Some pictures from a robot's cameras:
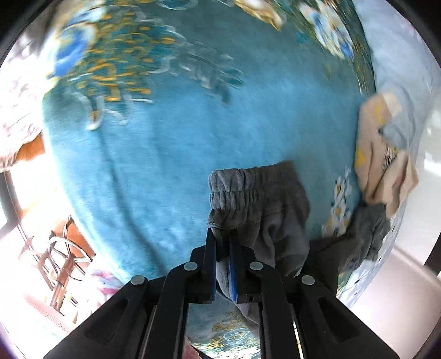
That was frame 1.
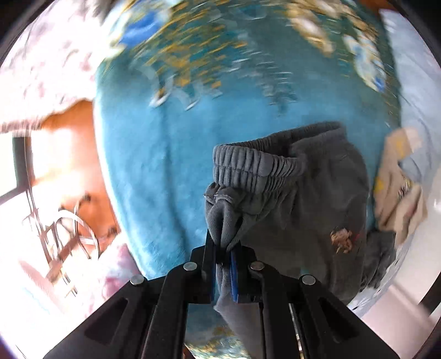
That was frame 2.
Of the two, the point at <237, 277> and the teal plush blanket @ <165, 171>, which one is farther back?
the teal plush blanket @ <165, 171>
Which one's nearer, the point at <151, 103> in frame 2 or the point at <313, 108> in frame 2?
the point at <151, 103> in frame 2
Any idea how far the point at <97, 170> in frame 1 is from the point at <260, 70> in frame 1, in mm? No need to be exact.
271 mm
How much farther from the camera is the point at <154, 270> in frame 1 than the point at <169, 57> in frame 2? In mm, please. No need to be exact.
96 mm
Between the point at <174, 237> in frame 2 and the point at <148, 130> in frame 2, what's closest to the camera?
the point at <148, 130> in frame 2
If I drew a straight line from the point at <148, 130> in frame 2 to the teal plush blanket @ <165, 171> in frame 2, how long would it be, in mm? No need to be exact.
55 mm
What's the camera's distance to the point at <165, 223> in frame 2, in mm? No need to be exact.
218 mm
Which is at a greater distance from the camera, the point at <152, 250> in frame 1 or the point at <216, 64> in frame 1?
the point at <152, 250> in frame 1
